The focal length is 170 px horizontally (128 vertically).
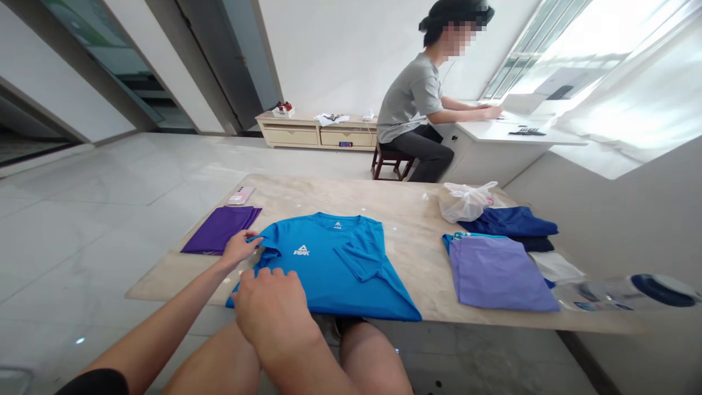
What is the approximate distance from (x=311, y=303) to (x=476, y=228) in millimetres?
632

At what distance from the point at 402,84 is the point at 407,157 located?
53.6 centimetres

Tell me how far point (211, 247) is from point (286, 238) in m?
0.24

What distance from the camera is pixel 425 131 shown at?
130.8 centimetres

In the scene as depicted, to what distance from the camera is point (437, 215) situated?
0.71 m

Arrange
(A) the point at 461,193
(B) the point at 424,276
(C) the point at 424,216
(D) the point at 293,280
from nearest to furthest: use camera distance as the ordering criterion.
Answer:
(D) the point at 293,280 → (B) the point at 424,276 → (A) the point at 461,193 → (C) the point at 424,216

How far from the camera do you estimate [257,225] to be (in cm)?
64.2

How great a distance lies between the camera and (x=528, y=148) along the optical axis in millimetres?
867

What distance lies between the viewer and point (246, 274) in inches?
10.75

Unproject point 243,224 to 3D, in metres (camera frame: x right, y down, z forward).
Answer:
(-0.404, 0.133, 0.646)

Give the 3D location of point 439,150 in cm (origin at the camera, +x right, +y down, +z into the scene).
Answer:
(50.8, -36.3, 100.4)

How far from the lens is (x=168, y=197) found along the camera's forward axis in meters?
1.47

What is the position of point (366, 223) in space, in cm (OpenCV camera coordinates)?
(6.0, 13.1, 65.8)

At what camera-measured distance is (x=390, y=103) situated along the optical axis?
1.00 metres

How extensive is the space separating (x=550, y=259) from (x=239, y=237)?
0.97m

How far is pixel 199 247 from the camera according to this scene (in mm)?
557

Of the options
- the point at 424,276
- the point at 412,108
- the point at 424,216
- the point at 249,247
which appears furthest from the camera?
the point at 412,108

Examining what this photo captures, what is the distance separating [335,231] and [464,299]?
437 millimetres

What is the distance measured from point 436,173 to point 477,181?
255 mm

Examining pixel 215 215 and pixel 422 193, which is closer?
pixel 215 215

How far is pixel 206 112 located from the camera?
2063mm

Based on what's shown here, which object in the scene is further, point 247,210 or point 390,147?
point 390,147

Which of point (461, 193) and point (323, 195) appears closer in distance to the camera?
point (461, 193)
